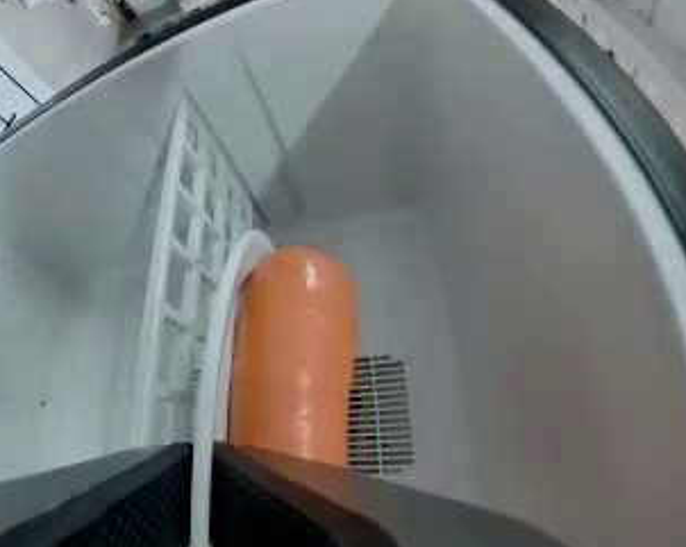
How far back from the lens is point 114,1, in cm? 159.8 centimeters
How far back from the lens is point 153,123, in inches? 7.4 inches
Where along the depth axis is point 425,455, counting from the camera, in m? 0.235 meters
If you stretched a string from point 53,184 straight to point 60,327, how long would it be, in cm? 17.9 centimeters
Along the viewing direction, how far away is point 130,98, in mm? 170 millimeters
